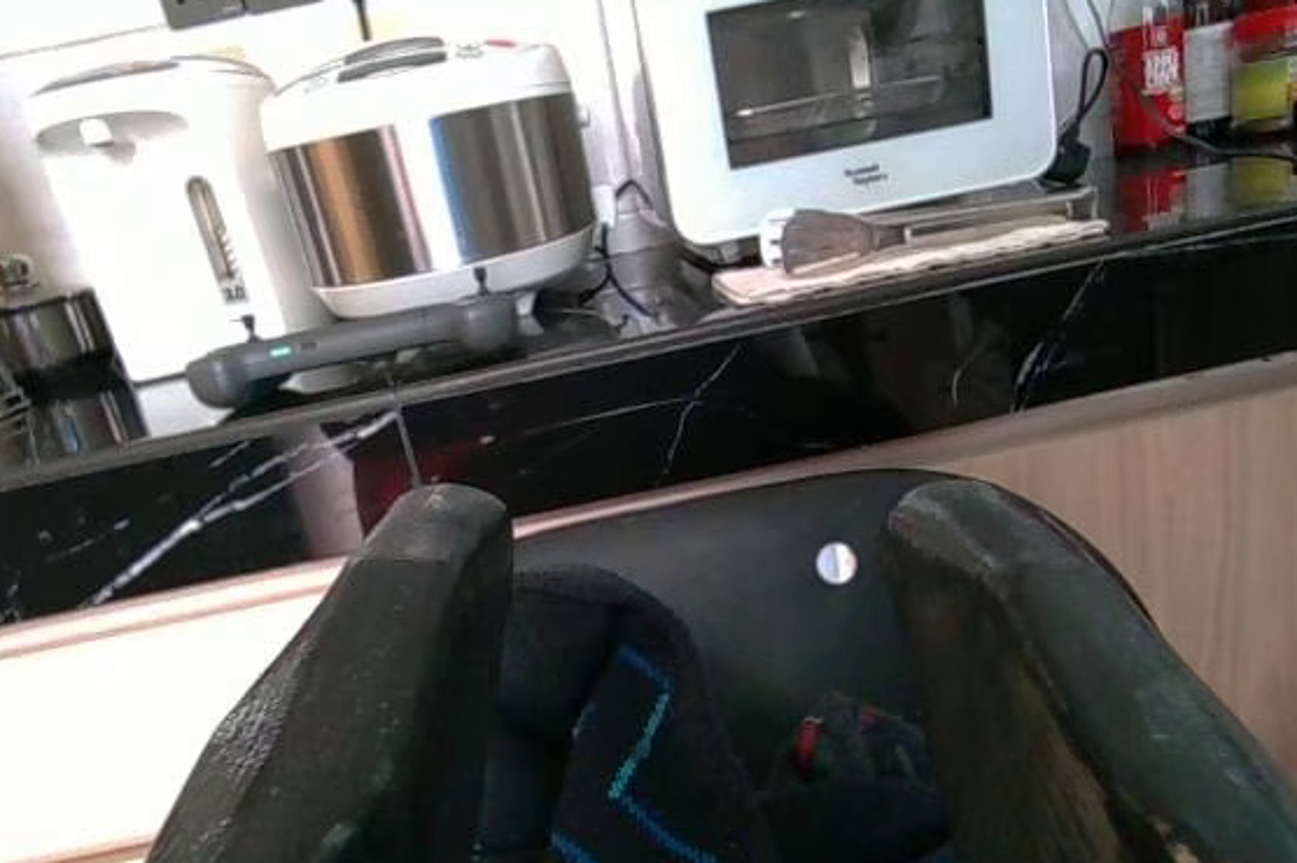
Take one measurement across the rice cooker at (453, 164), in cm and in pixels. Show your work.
Real size ~ 21.8 cm
Opposite edges: (287, 194), (583, 141)
Size in pixels = sqrt((583 - 287)**2 + (194 - 141)**2) = 301 px
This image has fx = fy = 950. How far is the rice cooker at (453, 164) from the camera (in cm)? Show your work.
Depth = focal length * real size / size in pixels = 950 * 21.8 / 301 = 68.8 cm
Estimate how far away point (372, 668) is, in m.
0.07
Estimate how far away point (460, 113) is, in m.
0.63
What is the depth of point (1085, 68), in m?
0.96
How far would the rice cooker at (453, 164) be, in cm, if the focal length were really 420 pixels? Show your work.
Depth = focal length * real size / size in pixels = 420 * 21.8 / 301 = 30.4 cm
